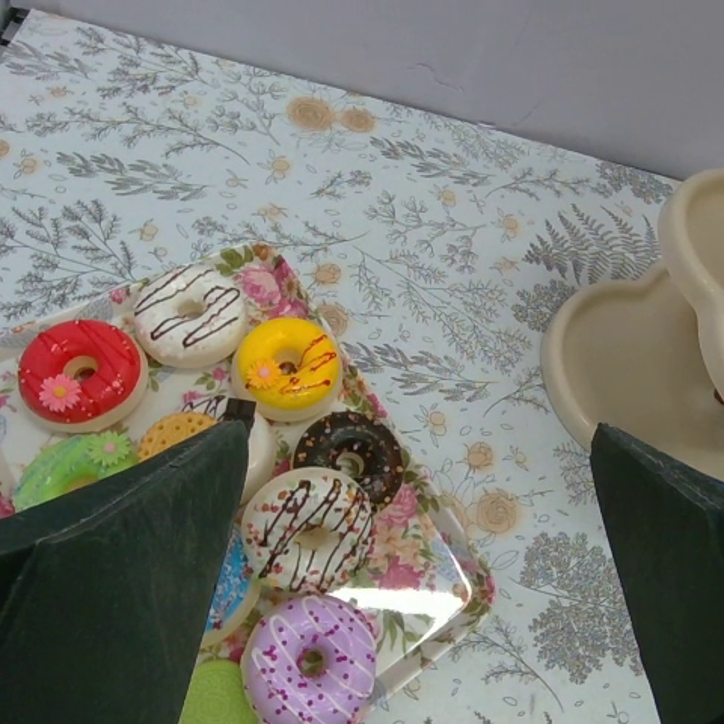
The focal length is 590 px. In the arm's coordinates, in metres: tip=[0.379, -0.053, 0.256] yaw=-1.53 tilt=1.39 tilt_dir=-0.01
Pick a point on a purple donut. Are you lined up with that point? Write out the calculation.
Purple donut: pixel (308, 664)
Going straight down, the gripper lands at: (332, 568)
Error right in the picture ≈ -0.007 m
Error up in the picture ≈ -0.045 m
Picture right, in the arm's axes = (cos(yaw), sin(yaw)) = (cos(-1.53), sin(-1.53)) = (0.041, -0.999)
Picture up, in the arm's axes = (-sin(yaw), cos(yaw)) = (0.999, 0.041)
Move = error right × picture right + error up × picture up = -0.007 × (0.041, -0.999) + (-0.045) × (0.999, 0.041) = (-0.045, 0.005) m
Target = tip + move = (0.379, -0.053) + (-0.045, 0.005) = (0.334, -0.048) m
Length of the move = √((-0.045)² + 0.005²) = 0.045 m
Lined up (within 0.02 m)? 0.045 ≥ 0.02, so no
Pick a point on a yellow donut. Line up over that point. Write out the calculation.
Yellow donut: pixel (288, 368)
Going straight down, the gripper lands at: (332, 568)
Error right in the picture ≈ -0.036 m
Error up in the picture ≈ 0.126 m
Picture right, in the arm's axes = (cos(yaw), sin(yaw)) = (cos(-1.53), sin(-1.53)) = (0.041, -0.999)
Picture up, in the arm's axes = (-sin(yaw), cos(yaw)) = (0.999, 0.041)
Move = error right × picture right + error up × picture up = -0.036 × (0.041, -0.999) + 0.126 × (0.999, 0.041) = (0.124, 0.041) m
Target = tip + move = (0.379, -0.053) + (0.124, 0.041) = (0.503, -0.012) m
Length of the move = √(0.124² + 0.041²) = 0.131 m
Lined up before moving (within 0.02 m)? 0.131 ≥ 0.02, so no
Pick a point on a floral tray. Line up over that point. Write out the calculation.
Floral tray: pixel (426, 589)
Going straight down, the gripper lands at: (332, 568)
Error right in the picture ≈ 0.061 m
Error up in the picture ≈ -0.001 m
Picture right, in the arm's axes = (cos(yaw), sin(yaw)) = (cos(-1.53), sin(-1.53)) = (0.041, -0.999)
Picture up, in the arm's axes = (-sin(yaw), cos(yaw)) = (0.999, 0.041)
Move = error right × picture right + error up × picture up = 0.061 × (0.041, -0.999) + (-0.001) × (0.999, 0.041) = (0.002, -0.061) m
Target = tip + move = (0.379, -0.053) + (0.002, -0.061) = (0.381, -0.114) m
Length of the move = √(0.002² + (-0.061)²) = 0.061 m
Lined up before moving (within 0.02 m)? 0.061 ≥ 0.02, so no
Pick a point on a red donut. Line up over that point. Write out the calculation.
Red donut: pixel (83, 370)
Going straight down, the gripper lands at: (332, 568)
Error right in the picture ≈ -0.156 m
Error up in the picture ≈ 0.110 m
Picture right, in the arm's axes = (cos(yaw), sin(yaw)) = (cos(-1.53), sin(-1.53)) = (0.041, -0.999)
Picture up, in the arm's axes = (-sin(yaw), cos(yaw)) = (0.999, 0.041)
Move = error right × picture right + error up × picture up = -0.156 × (0.041, -0.999) + 0.110 × (0.999, 0.041) = (0.103, 0.160) m
Target = tip + move = (0.379, -0.053) + (0.103, 0.160) = (0.482, 0.107) m
Length of the move = √(0.103² + 0.160²) = 0.190 m
Lined up before moving (within 0.02 m)? 0.190 ≥ 0.02, so no
